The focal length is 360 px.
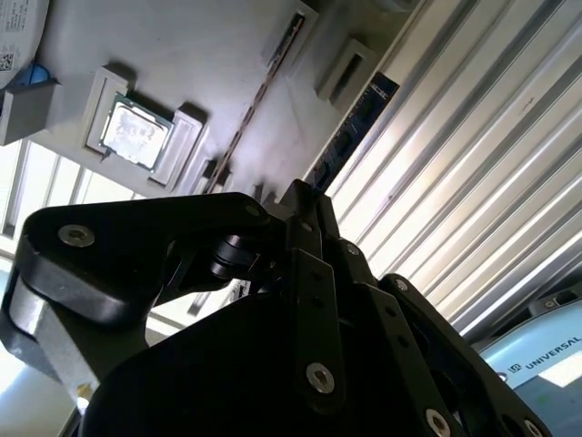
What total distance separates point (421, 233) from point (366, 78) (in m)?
0.12

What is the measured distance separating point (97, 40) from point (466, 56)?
215 millimetres

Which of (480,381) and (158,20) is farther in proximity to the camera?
(158,20)

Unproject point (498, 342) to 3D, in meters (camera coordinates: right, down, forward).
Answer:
(0.166, 0.099, 0.283)

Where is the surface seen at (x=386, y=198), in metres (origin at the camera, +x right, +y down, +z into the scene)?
(0.069, -0.014, 0.258)

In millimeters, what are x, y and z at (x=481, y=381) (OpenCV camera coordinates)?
(47, 40, 87)

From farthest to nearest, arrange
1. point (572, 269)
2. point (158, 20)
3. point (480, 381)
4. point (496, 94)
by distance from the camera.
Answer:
point (572, 269), point (496, 94), point (158, 20), point (480, 381)

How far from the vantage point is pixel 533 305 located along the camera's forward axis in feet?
0.94

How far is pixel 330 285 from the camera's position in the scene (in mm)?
90

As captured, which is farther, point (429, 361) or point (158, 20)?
point (158, 20)

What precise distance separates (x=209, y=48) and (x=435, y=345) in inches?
7.51

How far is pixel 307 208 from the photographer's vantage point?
0.14m

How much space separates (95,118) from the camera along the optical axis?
0.22 meters

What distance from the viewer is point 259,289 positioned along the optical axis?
0.11 metres

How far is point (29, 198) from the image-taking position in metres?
0.26

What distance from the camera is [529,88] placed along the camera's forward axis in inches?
8.60

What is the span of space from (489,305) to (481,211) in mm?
96

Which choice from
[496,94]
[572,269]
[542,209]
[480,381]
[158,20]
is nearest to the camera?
[480,381]

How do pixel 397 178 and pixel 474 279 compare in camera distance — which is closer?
pixel 397 178

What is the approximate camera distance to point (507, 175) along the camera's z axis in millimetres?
246

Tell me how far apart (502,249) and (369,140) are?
141 millimetres

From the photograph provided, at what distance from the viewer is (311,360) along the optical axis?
2.55 inches

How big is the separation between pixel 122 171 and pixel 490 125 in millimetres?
245
